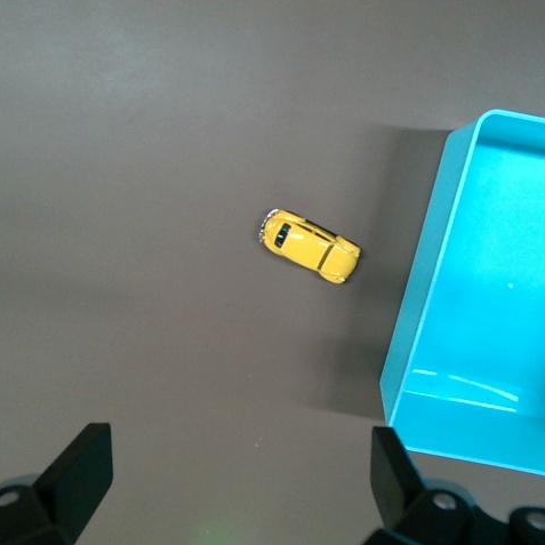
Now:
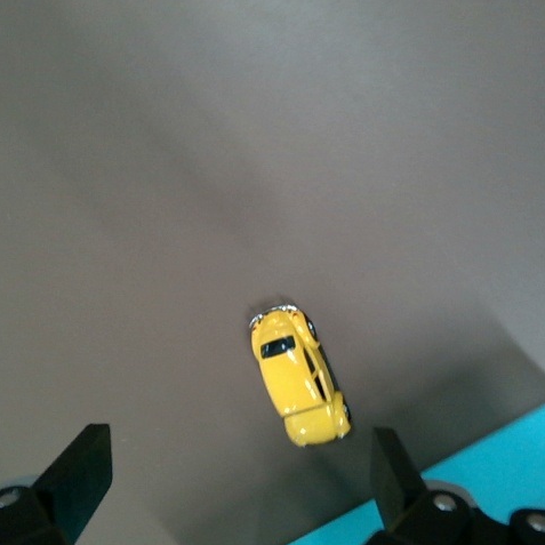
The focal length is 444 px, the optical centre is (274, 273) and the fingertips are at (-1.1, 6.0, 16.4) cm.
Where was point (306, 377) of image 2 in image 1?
[311, 238]
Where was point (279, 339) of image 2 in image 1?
[280, 230]
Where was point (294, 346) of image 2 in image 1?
[290, 227]
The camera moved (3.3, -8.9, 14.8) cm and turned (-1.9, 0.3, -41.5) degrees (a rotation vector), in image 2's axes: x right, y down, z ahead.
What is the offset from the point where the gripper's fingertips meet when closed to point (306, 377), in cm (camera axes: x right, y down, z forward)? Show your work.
In image 1: (311, 238)
Lens distortion: small
With the camera's turn undone = (311, 238) rotated by (1.9, -0.3, 41.5) degrees = (328, 257)
Shift in y = 257 - 377 = -120 px
Pixels from centre = 257 - 273 = -16 px
Depth = (focal length × move down - pixels from centre × move ahead) / shift = (444 × (-8.9) - (-16) × 14.8) / (-120) = (-3951.6 - (-236.8)) / (-120) = -3714.8 / (-120) = 31.0 cm
Right of the camera = (x - centre x) × depth / focal length = (306 - 274) × 31.0 / 444 = 2.2 cm
Down from the camera = (y - centre y) × depth / focal length = (377 - 273) × 31.0 / 444 = 7.3 cm
Offset = (right, down, depth) - fingertips = (2.2, 7.3, 31.0) - (-1.1, 6.0, 16.4) = (3.3, 1.3, 14.6) cm
Between the fingers? no
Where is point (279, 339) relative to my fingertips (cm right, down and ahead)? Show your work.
In image 1: (280, 230)
Lens distortion: small
With the camera's turn undone = (280, 230) rotated by (1.9, -0.3, 41.5) degrees = (310, 230)
Shift in y = 230 - 339 = -109 px
Pixels from centre = 230 - 273 = -43 px
Depth = (focal length × move down - pixels from centre × move ahead) / shift = (444 × (-8.9) - (-43) × 14.8) / (-109) = (-3951.6 - (-636.4)) / (-109) = -3315.2 / (-109) = 30.4 cm
Right of the camera = (x - centre x) × depth / focal length = (279 - 274) × 30.4 / 444 = 0.3 cm
Down from the camera = (y - centre y) × depth / focal length = (339 - 273) × 30.4 / 444 = 4.5 cm
Offset = (right, down, depth) - fingertips = (0.3, 4.5, 30.4) - (-1.1, 6.0, 16.4) = (1.4, -1.5, 14.0) cm
Between the fingers? no
